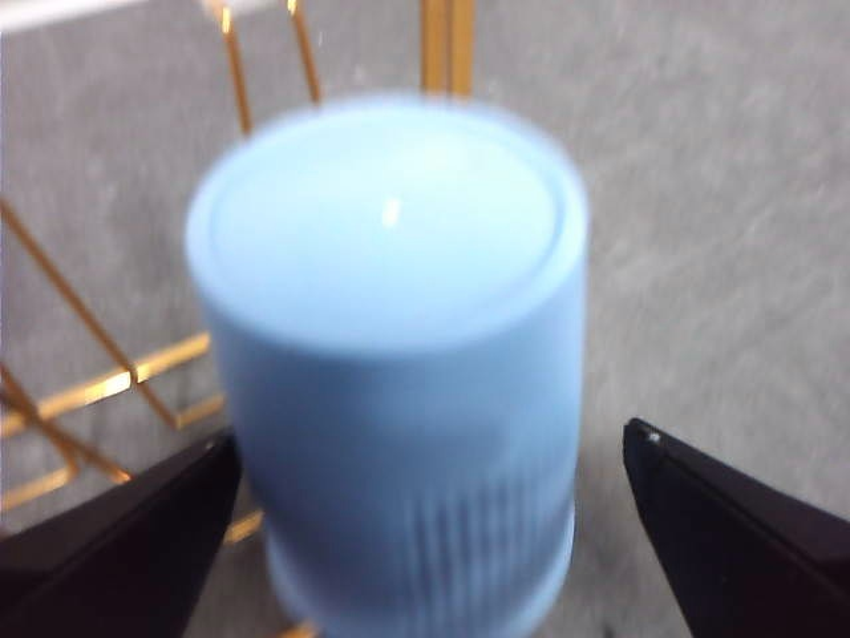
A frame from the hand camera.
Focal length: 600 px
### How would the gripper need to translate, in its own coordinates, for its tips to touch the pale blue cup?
6 mm to the left, 52 mm up and 34 mm back

